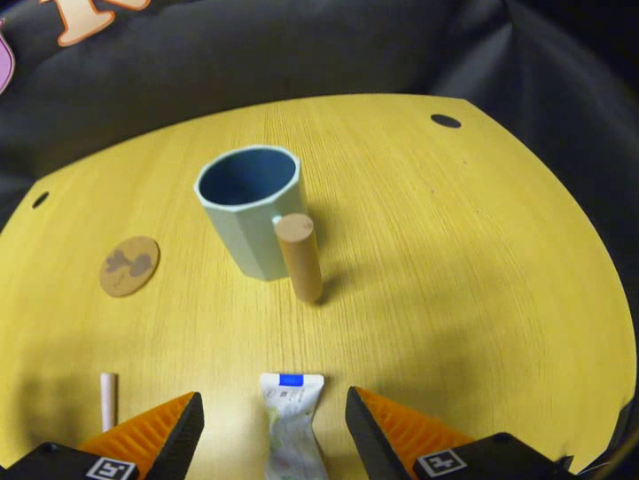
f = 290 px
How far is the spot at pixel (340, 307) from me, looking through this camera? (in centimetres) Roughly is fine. 21
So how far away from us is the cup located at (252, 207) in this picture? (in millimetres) 159
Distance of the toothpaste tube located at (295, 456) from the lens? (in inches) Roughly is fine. 5
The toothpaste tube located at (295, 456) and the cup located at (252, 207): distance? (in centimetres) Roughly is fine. 17
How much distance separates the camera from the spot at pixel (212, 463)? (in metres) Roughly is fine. 0.13
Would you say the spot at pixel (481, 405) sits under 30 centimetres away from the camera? yes
